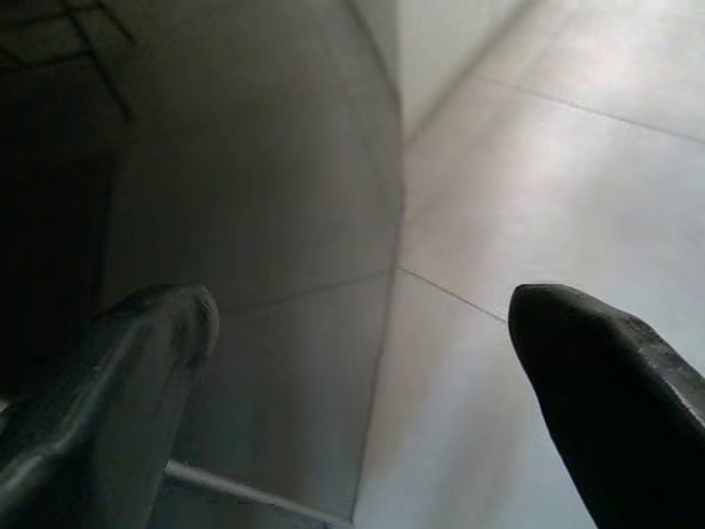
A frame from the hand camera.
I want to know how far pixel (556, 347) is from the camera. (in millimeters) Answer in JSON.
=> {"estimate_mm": 87}
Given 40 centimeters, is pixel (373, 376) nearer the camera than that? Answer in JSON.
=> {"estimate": false}
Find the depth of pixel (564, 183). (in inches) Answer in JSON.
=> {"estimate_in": 33.6}
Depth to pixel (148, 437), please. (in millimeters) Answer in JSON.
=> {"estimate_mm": 72}
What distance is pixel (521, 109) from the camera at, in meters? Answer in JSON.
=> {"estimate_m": 0.935}
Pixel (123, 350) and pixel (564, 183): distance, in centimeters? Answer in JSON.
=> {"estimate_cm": 90.7}
